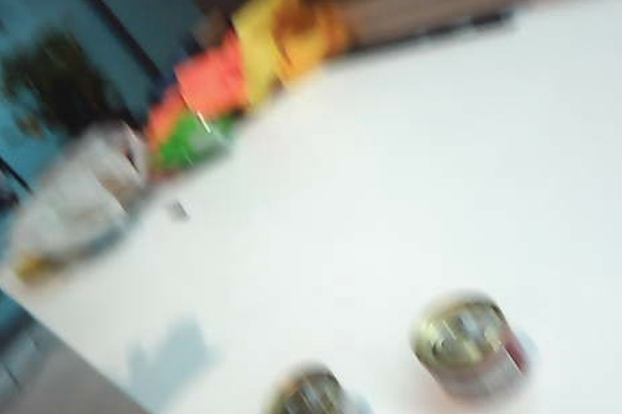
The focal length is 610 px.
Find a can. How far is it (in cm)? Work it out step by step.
Position in the image: (464, 343)
Edges: (442, 305), (495, 394)
Size in pixels = sqrt((495 - 442)^2 + (394 - 305)^2) = 104 px
Real size: about 5.7 cm
Distance = focal length * real size / size in pixels = 610 * 5.7 / 104 = 33.4 cm
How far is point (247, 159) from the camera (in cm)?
86.4
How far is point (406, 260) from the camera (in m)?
0.49
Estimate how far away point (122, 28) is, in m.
3.25
